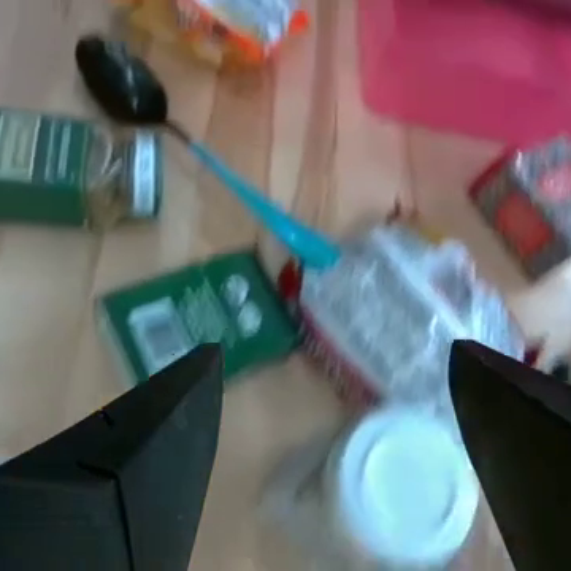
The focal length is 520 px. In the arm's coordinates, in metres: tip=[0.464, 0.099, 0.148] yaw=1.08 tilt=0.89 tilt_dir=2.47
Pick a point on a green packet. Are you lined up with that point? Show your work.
Green packet: at (191, 318)
Where the gripper would land, going straight down: (251, 480)
Offset right in the picture ≈ -0.035 m
Offset up in the picture ≈ 0.064 m
Picture right, in the arm's axes = (cos(yaw), sin(yaw)) = (cos(1.08), sin(1.08)) = (0.471, 0.882)
Picture up, in the arm's axes = (-sin(yaw), cos(yaw)) = (-0.882, 0.471)
Move = offset right × picture right + offset up × picture up = -0.035 × (0.471, 0.882) + 0.064 × (-0.882, 0.471) = (-0.073, -0.001) m
Goal = tip + move = (0.464, 0.099) + (-0.073, -0.001) = (0.391, 0.098) m
Length of the move = √((-0.073)² + (-0.001)²) = 0.073 m
Lined up (within 0.02 m)? 0.073 ≥ 0.02, so no
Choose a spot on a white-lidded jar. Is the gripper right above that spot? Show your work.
White-lidded jar: at (405, 475)
Where the gripper would land, going straight down: (251, 480)
Offset right in the picture ≈ 0.033 m
Offset up in the picture ≈ -0.012 m
Picture right, in the arm's axes = (cos(yaw), sin(yaw)) = (cos(1.08), sin(1.08)) = (0.471, 0.882)
Picture up, in the arm's axes = (-sin(yaw), cos(yaw)) = (-0.882, 0.471)
Move = offset right × picture right + offset up × picture up = 0.033 × (0.471, 0.882) + (-0.012) × (-0.882, 0.471) = (0.026, 0.023) m
Goal = tip + move = (0.464, 0.099) + (0.026, 0.023) = (0.490, 0.122) m
Length of the move = √(0.026² + 0.023²) = 0.035 m
Lined up (within 0.02 m)? 0.035 ≥ 0.02, so no
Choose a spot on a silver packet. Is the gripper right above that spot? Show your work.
Silver packet: at (405, 324)
Where the gripper would land, going straight down: (251, 480)
Offset right in the picture ≈ 0.069 m
Offset up in the picture ≈ 0.071 m
Picture right, in the arm's axes = (cos(yaw), sin(yaw)) = (cos(1.08), sin(1.08)) = (0.471, 0.882)
Picture up, in the arm's axes = (-sin(yaw), cos(yaw)) = (-0.882, 0.471)
Move = offset right × picture right + offset up × picture up = 0.069 × (0.471, 0.882) + 0.071 × (-0.882, 0.471) = (-0.030, 0.094) m
Goal = tip + move = (0.464, 0.099) + (-0.030, 0.094) = (0.434, 0.193) m
Length of the move = √((-0.030)² + 0.094²) = 0.099 m
Lined up (within 0.02 m)? 0.099 ≥ 0.02, so no
